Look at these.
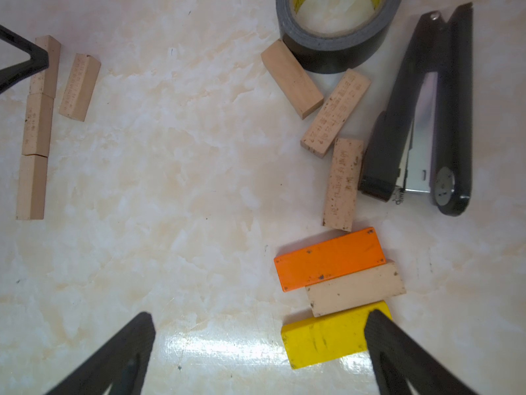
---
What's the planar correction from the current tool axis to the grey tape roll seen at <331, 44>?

Right 6.4 centimeters, up 11.3 centimeters

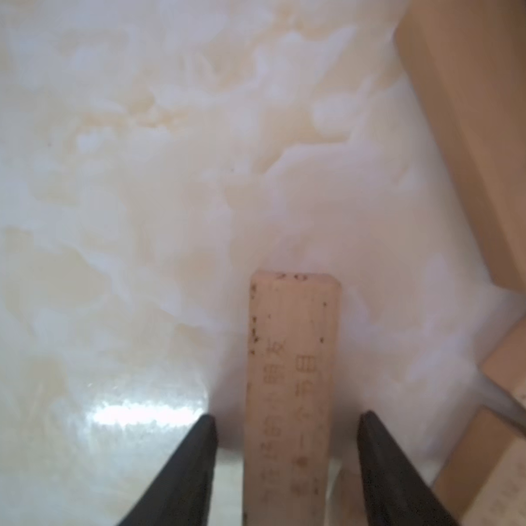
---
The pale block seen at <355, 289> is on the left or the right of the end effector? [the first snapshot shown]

Right

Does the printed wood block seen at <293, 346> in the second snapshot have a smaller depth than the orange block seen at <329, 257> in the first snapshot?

Yes

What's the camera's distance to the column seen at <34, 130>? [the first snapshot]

28.0 centimeters

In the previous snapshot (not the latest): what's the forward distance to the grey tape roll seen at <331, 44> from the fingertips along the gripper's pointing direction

16.5 centimeters

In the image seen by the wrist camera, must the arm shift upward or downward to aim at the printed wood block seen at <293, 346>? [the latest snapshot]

Up

